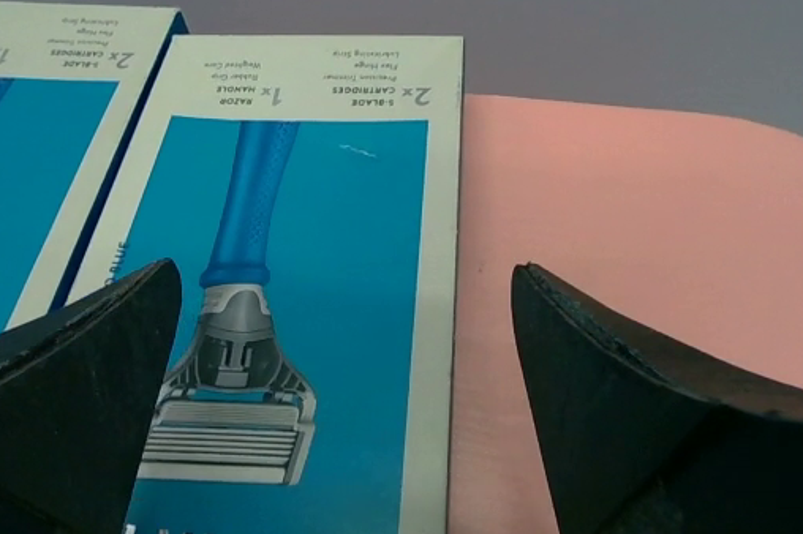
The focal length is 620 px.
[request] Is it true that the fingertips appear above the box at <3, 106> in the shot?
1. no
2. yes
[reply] 1
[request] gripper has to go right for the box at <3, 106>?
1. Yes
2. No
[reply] 2
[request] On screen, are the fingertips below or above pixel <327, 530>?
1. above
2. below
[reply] 1
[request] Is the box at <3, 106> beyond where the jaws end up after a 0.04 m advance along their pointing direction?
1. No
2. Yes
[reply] 2
